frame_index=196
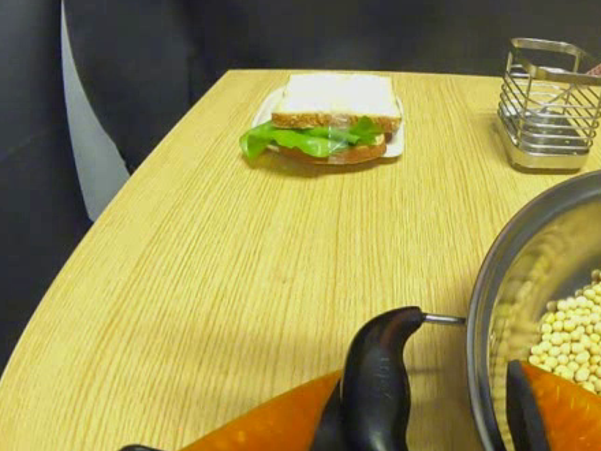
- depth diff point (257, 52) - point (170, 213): 30.6 centimetres.
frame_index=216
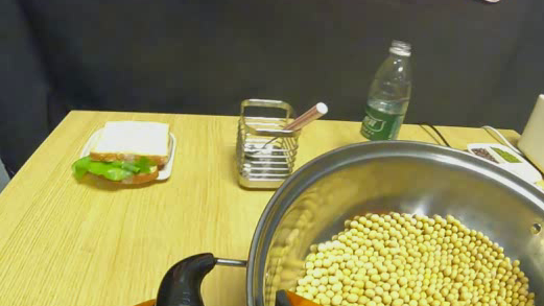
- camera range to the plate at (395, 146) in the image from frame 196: 35.7 centimetres.
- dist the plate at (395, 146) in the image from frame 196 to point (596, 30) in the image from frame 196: 44.4 centimetres.
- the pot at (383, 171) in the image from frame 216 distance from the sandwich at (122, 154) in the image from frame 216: 32.0 centimetres.
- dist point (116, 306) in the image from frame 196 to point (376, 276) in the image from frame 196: 16.3 centimetres.
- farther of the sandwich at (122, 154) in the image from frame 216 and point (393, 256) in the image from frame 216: The sandwich at (122, 154) in the image from frame 216.
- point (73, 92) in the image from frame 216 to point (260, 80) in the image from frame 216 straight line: 43.2 centimetres.
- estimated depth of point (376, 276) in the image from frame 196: 26.1 centimetres.
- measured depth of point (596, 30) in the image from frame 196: 47.6 centimetres.
